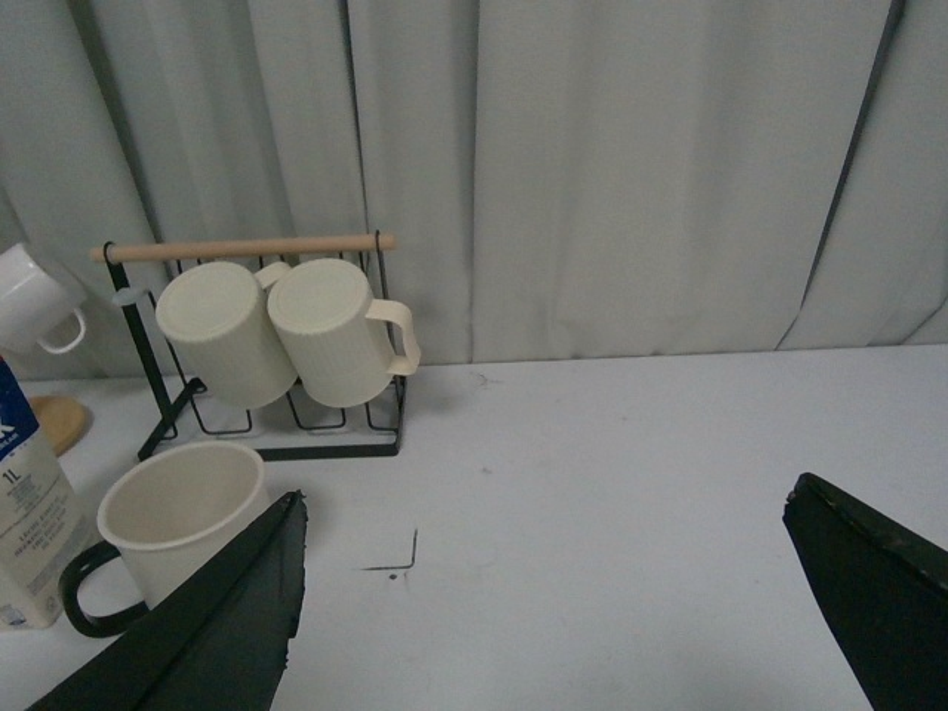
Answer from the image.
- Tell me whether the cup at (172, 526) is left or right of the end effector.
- left
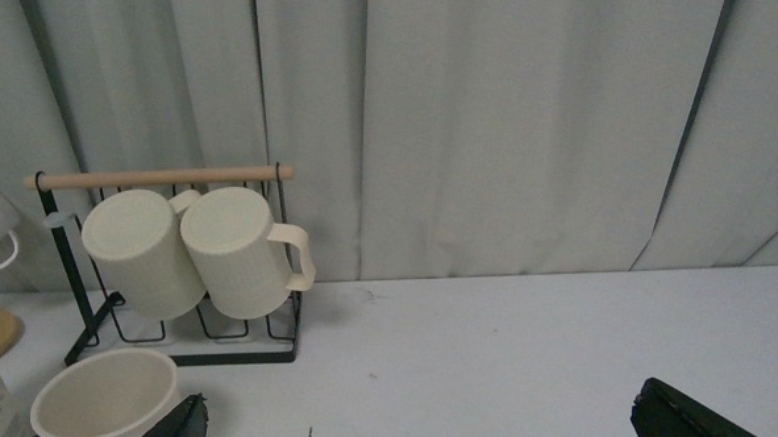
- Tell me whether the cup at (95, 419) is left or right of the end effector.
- left
